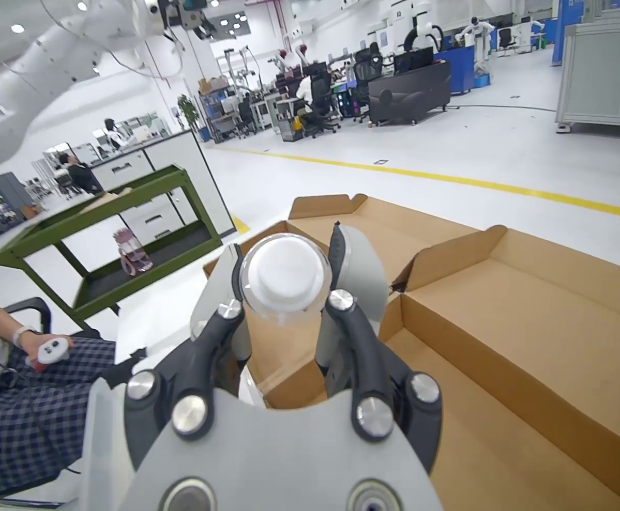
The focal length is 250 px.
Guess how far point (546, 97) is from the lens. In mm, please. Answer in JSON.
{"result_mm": 3270}
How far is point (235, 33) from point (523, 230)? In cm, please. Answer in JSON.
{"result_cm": 775.9}
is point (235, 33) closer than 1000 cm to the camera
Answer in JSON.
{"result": true}
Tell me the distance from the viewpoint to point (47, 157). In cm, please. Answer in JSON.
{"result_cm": 460.1}
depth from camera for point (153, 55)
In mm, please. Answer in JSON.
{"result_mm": 5393}
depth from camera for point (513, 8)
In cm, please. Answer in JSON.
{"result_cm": 488.6}
